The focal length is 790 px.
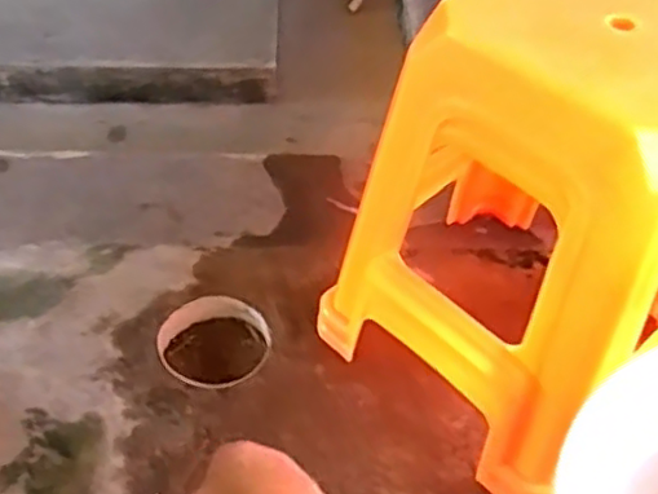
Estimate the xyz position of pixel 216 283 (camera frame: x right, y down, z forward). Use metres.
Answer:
(-0.168, 0.055, 1.176)

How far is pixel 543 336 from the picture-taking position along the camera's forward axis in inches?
32.40

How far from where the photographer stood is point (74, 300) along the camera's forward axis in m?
1.139

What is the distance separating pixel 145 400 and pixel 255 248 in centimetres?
29.4

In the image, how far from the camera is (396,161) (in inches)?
34.20

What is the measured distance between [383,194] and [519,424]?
0.952ft

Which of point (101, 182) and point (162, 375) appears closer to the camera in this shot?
point (162, 375)

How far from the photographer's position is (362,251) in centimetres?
96.6

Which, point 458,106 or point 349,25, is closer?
point 458,106

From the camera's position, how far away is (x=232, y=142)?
157.9 centimetres

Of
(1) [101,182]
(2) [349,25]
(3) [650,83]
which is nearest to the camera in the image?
(3) [650,83]

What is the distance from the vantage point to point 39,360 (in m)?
1.063

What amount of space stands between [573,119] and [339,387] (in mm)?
521

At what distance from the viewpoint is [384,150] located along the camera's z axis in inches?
34.22

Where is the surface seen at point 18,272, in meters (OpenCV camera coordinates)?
(-0.468, 0.039, 1.161)

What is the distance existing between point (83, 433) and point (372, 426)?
36.7cm

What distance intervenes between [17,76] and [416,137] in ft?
3.452

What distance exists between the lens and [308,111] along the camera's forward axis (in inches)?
62.88

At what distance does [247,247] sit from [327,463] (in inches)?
14.40

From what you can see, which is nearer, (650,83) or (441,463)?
(650,83)

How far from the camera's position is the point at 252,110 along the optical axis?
1.604m

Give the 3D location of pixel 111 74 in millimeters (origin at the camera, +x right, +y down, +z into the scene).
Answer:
(-442, -351, 1567)

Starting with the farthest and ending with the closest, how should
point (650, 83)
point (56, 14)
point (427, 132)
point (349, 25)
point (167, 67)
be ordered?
point (349, 25) → point (56, 14) → point (167, 67) → point (427, 132) → point (650, 83)
